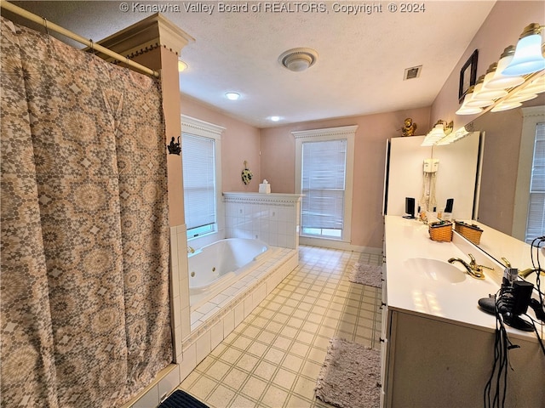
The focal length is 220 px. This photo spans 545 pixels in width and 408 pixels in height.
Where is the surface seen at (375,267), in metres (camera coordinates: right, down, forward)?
(1.52, 0.94, 3.20)

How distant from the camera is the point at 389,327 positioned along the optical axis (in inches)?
36.6

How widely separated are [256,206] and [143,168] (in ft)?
7.53

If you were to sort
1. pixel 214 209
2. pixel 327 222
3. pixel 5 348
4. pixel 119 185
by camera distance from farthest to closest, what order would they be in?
pixel 327 222 → pixel 214 209 → pixel 119 185 → pixel 5 348

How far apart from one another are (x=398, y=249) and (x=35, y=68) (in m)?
2.17

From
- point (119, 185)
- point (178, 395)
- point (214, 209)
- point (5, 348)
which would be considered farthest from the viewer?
point (214, 209)

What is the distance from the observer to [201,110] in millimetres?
3113

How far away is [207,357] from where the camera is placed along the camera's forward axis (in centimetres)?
163

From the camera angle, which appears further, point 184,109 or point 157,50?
point 184,109

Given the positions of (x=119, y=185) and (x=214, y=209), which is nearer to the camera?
(x=119, y=185)

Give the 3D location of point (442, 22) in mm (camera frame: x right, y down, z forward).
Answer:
(1155, -1236, 1469)

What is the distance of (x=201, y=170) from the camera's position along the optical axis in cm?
317

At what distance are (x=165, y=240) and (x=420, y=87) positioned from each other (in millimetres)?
3084

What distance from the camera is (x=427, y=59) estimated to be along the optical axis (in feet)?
6.26

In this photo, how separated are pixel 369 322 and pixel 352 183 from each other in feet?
7.89

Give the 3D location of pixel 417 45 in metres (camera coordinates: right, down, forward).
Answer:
(1.15, -1.26, 1.71)

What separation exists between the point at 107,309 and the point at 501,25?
8.57 feet

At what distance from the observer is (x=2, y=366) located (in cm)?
75

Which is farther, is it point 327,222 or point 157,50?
point 327,222

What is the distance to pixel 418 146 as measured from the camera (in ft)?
9.39

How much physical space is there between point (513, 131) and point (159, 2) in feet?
6.82

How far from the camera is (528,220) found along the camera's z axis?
2.96 feet

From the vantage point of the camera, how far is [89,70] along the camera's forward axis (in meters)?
0.95
